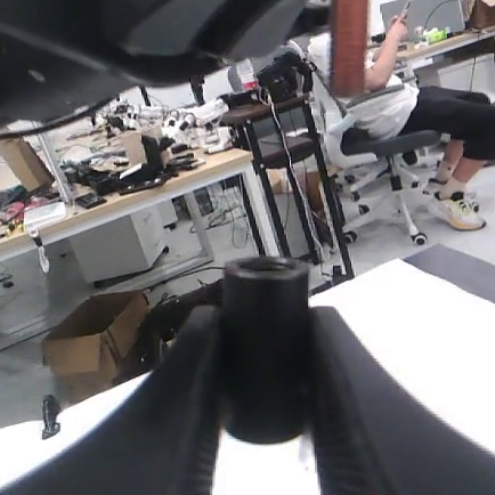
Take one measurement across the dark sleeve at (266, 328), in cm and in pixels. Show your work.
True span ~ 3.4 cm
Edge pixels: (266, 257), (266, 444)
Apparent span = 444 - 257 = 187 px
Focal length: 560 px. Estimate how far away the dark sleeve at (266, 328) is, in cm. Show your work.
Depth = focal length * true span / apparent span = 560 * 3.4 / 187 = 10.2 cm
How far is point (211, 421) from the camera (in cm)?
10.1
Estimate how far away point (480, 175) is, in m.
3.064
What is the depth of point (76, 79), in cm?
19.5
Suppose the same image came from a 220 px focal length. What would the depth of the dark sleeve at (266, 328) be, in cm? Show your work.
Depth = focal length * true span / apparent span = 220 * 3.4 / 187 = 4.0 cm
